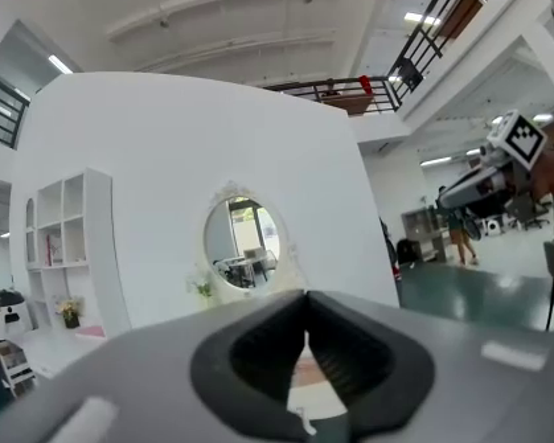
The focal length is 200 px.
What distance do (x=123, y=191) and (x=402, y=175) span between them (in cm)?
473.8

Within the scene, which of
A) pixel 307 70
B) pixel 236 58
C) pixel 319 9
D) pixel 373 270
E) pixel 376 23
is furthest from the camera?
pixel 307 70

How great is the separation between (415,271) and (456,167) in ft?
11.594

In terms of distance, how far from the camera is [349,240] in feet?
4.048

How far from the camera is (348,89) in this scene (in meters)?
2.836

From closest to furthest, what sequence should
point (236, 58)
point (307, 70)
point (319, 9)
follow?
point (319, 9) < point (236, 58) < point (307, 70)

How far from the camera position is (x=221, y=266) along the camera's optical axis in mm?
1256

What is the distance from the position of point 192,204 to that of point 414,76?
3.666 m

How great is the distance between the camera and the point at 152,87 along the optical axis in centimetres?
136.5

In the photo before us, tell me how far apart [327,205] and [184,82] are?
151.6 centimetres

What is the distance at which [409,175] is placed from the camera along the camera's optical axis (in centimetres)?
380.8

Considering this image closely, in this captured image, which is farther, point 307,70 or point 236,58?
point 307,70

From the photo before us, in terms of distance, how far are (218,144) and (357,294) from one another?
1.372 metres

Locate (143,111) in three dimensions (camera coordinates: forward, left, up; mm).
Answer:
(1359, 1137, 865)

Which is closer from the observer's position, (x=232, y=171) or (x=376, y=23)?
(x=232, y=171)

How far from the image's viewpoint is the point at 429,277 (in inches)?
112.14

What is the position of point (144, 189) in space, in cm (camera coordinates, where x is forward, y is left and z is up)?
(132.8, 97.1, 20.6)

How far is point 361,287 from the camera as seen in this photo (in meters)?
1.218

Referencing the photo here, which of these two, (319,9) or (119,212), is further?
(319,9)

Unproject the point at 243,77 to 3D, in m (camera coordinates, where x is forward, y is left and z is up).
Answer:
(4.948, 1.075, 4.194)

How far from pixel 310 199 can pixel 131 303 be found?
1.506 meters

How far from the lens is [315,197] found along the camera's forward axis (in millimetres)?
1254

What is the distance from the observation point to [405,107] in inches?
96.31
